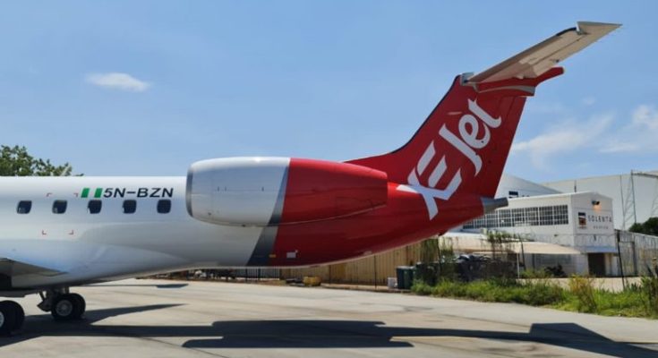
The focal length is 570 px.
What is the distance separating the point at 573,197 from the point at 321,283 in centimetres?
3121

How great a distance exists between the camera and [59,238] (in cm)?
1446

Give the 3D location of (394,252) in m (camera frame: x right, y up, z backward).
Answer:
(3.75, -4.23, -32.94)

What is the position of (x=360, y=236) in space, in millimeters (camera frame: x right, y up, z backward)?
(759, -1399, -13930)

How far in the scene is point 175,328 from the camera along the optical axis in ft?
47.8

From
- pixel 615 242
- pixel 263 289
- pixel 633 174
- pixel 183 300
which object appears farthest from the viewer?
pixel 633 174

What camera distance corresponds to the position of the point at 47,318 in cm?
1719

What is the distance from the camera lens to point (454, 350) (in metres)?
11.1

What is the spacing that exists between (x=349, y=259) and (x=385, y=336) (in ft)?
7.06

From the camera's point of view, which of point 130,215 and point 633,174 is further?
point 633,174

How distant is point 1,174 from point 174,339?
1676 inches

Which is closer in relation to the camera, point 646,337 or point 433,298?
point 646,337

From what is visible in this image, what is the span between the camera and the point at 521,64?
12484 millimetres

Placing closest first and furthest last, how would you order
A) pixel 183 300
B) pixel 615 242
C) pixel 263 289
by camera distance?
pixel 183 300
pixel 263 289
pixel 615 242

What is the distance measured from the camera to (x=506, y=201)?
14.2 meters

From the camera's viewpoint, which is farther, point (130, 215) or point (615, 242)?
point (615, 242)

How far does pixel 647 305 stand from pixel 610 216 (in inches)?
1792

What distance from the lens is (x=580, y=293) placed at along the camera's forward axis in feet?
61.5

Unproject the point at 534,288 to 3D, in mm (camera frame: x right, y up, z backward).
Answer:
(7624, -4060, -21281)

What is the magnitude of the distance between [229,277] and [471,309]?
2637 centimetres

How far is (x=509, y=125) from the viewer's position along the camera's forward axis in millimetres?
14156

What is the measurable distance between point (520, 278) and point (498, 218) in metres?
39.6

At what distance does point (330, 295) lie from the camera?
85.4 feet
